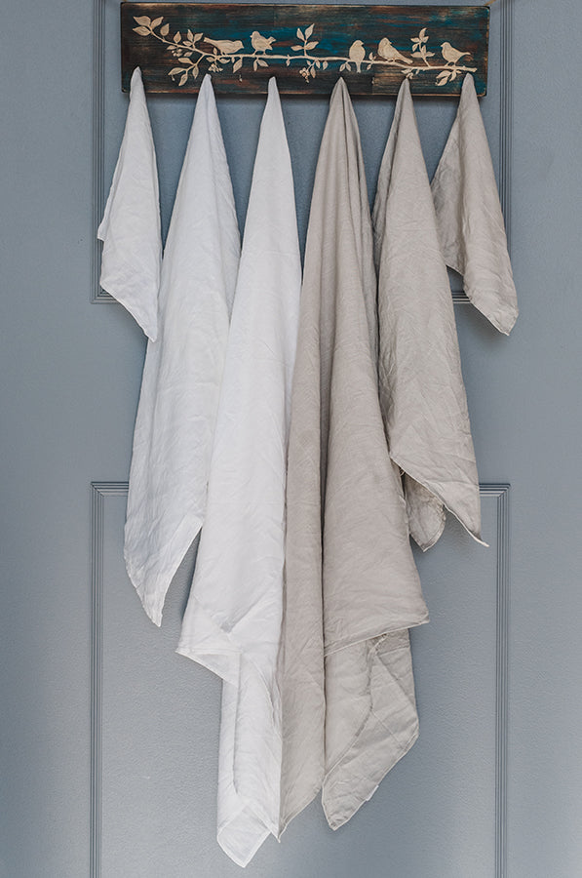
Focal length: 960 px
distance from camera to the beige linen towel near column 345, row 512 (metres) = 1.141
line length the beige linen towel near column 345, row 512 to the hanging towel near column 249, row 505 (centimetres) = 11.8
